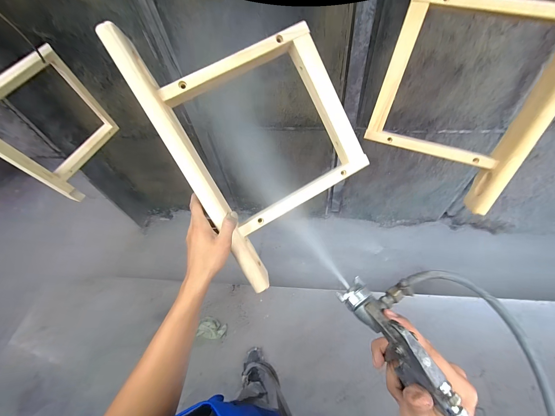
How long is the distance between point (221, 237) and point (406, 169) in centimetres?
177.5

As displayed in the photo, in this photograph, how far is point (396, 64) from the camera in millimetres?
509

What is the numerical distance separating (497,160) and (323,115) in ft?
1.34

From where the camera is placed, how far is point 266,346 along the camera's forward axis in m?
1.37

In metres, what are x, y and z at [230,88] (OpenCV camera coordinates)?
(-0.272, -0.688, 1.376)

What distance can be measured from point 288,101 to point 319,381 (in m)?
1.60

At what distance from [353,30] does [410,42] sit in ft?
2.78

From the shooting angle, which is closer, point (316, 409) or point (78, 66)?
point (316, 409)

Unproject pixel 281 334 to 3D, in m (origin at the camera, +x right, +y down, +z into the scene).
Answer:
(0.026, 0.733, 1.383)

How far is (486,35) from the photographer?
3.724ft

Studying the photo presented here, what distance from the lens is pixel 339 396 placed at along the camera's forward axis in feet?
3.94

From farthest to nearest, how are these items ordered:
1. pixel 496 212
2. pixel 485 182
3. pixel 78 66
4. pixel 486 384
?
pixel 496 212 > pixel 78 66 > pixel 486 384 > pixel 485 182

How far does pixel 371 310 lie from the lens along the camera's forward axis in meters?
0.24

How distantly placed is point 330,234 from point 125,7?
2.14 m

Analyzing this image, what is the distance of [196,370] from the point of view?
1.33 metres

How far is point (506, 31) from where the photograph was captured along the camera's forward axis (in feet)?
3.67

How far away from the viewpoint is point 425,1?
1.498 feet

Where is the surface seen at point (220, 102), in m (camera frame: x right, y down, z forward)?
(-0.333, -0.611, 1.392)

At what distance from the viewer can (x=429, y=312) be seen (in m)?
1.36

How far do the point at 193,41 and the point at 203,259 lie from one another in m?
1.28

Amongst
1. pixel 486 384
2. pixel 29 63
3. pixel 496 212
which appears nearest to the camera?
pixel 29 63

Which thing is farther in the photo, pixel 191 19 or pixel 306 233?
pixel 306 233
